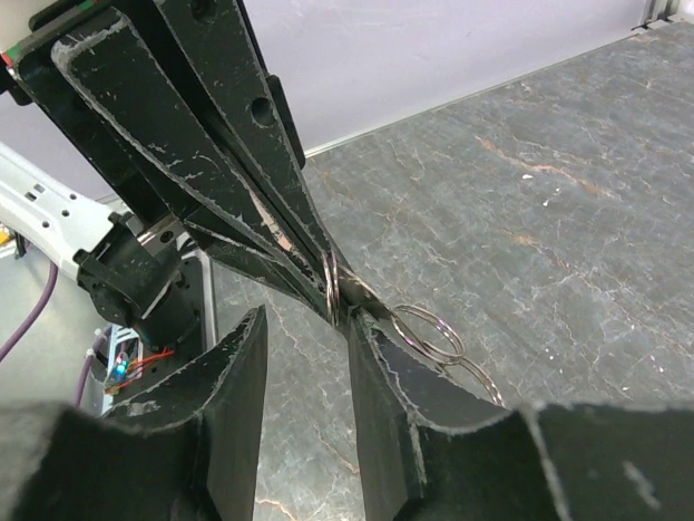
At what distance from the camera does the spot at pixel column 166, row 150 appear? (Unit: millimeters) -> ~135 mm.
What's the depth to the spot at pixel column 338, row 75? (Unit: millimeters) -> ~698 mm.
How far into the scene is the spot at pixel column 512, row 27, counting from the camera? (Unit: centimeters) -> ~72 cm.
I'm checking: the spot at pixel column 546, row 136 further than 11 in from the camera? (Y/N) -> Y.
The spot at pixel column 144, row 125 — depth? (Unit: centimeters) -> ~13 cm.
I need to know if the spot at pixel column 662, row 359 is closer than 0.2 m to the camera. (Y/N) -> N.
